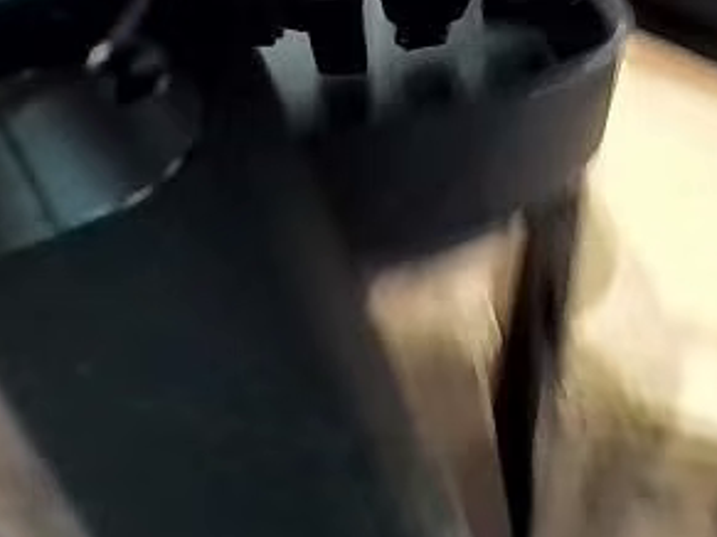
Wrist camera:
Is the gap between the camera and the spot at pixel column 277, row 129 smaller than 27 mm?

no

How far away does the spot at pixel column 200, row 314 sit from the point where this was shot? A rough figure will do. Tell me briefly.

About 63 mm from the camera.

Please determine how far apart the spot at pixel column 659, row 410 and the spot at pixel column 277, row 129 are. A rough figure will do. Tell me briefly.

Just about 74 mm.

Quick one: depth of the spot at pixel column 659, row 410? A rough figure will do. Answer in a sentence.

I'd say 110 mm.

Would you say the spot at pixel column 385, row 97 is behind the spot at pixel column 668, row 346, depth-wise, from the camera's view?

no

